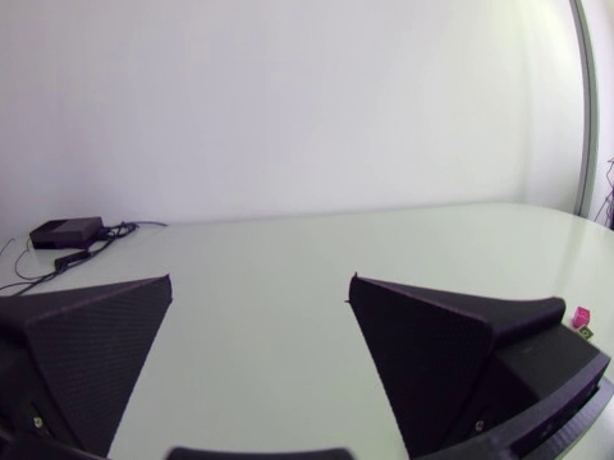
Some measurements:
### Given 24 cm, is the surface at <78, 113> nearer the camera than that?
No.

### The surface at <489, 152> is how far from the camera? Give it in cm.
I'd estimate 81.0 cm.

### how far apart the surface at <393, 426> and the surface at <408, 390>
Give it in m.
It comes to 0.245 m.

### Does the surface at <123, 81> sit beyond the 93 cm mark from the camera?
No.

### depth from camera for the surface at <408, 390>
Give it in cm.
7.4 cm, roughly.

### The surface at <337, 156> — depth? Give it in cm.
About 75.5 cm from the camera.

